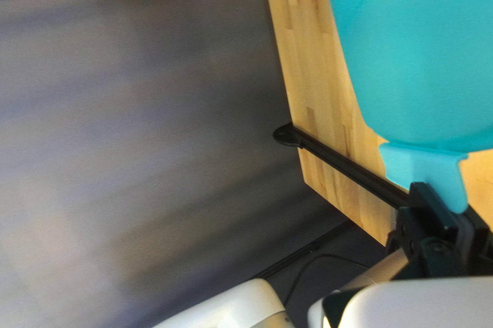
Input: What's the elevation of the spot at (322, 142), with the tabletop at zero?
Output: ~0.00 m
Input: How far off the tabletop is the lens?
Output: ~0.29 m
